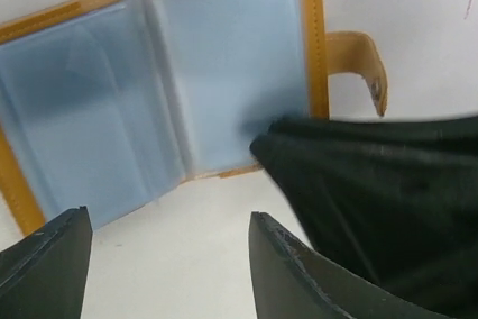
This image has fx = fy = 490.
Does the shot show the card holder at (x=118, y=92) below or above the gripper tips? above
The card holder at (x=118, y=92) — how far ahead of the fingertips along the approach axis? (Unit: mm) approx. 72 mm
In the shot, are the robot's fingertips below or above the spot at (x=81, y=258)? above
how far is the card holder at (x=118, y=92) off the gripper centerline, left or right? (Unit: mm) left: 25 mm
